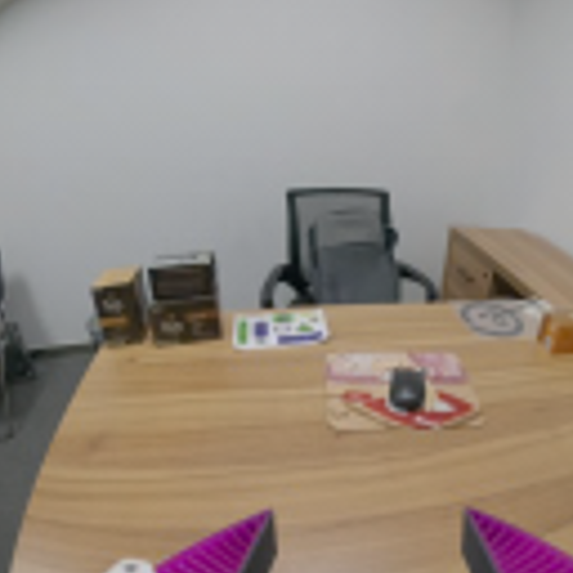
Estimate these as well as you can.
closest to lens, point (217, 525) or point (409, 105)	point (217, 525)
closest to lens, point (123, 105) or point (485, 485)	point (485, 485)
closest to lens, point (288, 373) or point (431, 203)	point (288, 373)
real distance point (123, 105) to point (217, 525)	192 centimetres
point (418, 481) range from camera	45 centimetres
